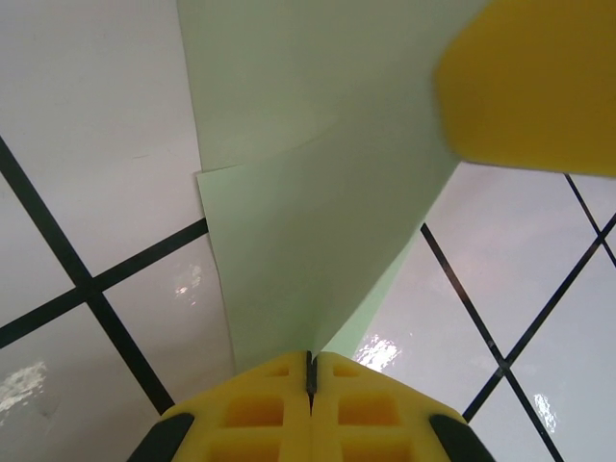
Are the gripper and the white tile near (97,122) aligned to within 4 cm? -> No.
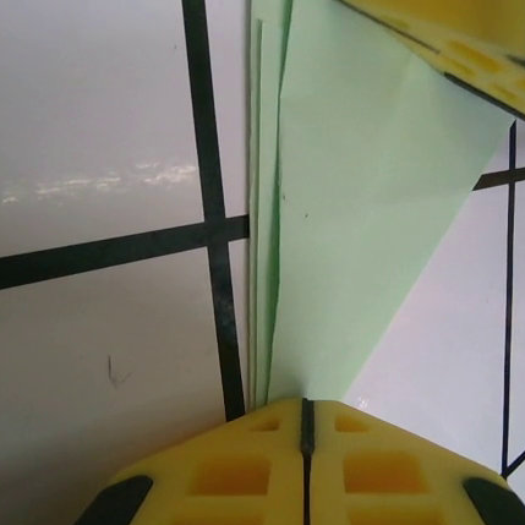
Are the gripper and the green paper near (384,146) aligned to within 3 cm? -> No.
